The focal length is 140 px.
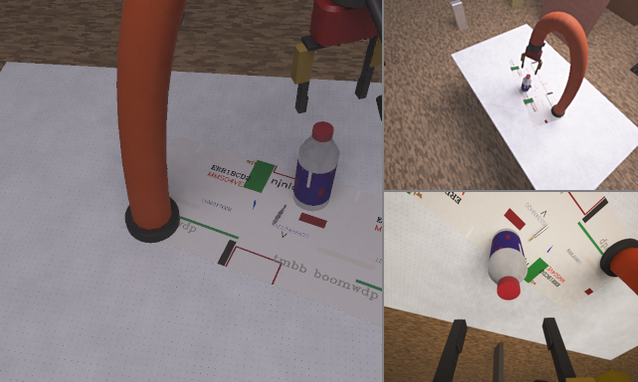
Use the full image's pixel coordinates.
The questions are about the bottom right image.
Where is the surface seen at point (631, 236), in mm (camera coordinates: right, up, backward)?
(256, 109, -308)

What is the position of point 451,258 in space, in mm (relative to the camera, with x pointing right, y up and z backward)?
(-134, 64, -324)

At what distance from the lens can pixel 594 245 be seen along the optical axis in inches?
12.55

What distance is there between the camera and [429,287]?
37.2 cm

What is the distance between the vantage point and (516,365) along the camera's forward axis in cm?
215.4

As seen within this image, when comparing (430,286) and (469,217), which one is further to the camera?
(430,286)

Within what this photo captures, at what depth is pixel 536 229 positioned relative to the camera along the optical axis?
291 mm

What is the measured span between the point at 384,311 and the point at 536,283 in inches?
62.06

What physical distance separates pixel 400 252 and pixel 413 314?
1.314 meters

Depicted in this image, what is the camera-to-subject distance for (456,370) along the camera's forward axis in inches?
85.75

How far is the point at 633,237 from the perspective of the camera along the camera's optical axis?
31.0 cm

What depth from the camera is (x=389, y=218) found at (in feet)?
0.879

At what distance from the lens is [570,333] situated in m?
0.531

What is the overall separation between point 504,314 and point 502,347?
1.394 meters

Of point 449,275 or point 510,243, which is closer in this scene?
point 510,243

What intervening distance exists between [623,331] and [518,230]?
0.552 metres

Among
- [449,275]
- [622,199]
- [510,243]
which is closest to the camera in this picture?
[510,243]
